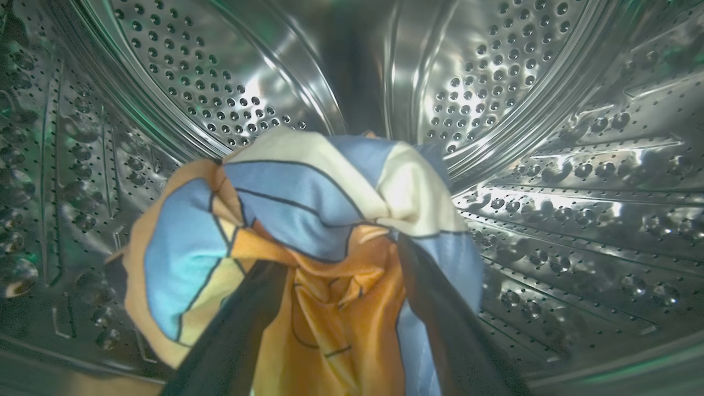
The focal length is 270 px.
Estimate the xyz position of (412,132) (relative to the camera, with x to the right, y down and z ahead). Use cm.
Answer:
(6.6, -6.2, 28.8)

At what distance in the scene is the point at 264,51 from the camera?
25.5 centimetres

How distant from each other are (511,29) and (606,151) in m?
0.129

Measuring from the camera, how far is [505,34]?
23.6 cm

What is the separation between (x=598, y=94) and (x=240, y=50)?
316 mm

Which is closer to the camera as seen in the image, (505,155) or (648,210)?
(648,210)

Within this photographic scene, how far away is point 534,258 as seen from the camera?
0.219 meters

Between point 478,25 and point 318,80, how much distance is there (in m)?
0.153

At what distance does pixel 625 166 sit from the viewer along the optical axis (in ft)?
0.611

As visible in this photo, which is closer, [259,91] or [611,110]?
[611,110]

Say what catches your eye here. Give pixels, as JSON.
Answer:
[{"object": "clothes", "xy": [308, 215]}]

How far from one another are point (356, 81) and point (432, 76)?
0.244 ft

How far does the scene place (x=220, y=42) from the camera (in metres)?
0.247

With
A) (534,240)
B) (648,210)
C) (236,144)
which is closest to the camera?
(648,210)

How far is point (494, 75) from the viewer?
0.258 metres

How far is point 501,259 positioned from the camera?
24.0 cm

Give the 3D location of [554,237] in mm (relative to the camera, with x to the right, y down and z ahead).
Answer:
(165, 38, 215)

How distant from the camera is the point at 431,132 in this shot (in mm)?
291
